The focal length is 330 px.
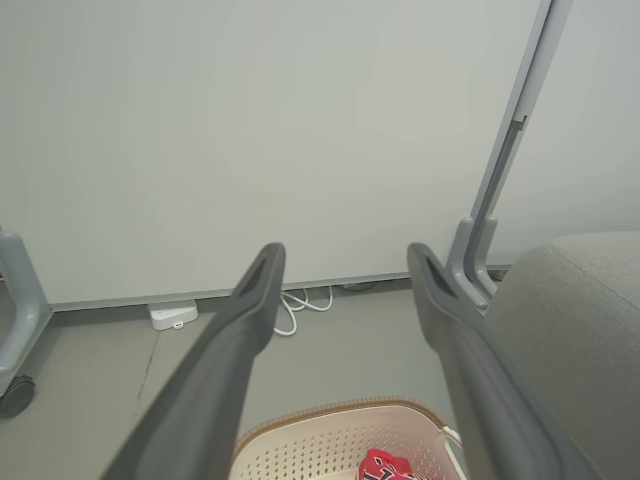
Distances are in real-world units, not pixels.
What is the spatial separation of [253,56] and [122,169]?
11.42 inches

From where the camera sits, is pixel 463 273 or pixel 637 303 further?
pixel 463 273

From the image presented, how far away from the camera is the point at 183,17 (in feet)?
1.585

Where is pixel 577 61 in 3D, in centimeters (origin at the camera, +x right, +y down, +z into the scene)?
(56.5, -39.4, 62.9)

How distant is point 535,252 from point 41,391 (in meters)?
0.915

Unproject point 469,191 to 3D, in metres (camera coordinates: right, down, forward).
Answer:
(0.366, -0.118, 0.759)

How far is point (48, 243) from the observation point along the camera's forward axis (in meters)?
0.618

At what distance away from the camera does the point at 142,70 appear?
50.9 cm

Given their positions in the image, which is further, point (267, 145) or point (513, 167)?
point (513, 167)

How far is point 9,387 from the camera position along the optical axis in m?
0.556

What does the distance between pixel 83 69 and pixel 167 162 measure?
17.2 centimetres

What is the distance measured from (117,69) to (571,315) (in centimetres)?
77.2

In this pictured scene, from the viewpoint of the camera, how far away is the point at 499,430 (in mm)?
50

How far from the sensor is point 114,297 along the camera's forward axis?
27.73 inches

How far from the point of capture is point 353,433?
1.540 ft

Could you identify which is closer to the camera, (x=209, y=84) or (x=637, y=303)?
(x=637, y=303)

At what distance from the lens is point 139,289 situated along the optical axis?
708mm

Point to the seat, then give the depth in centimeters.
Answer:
(630, 319), 37.6 centimeters
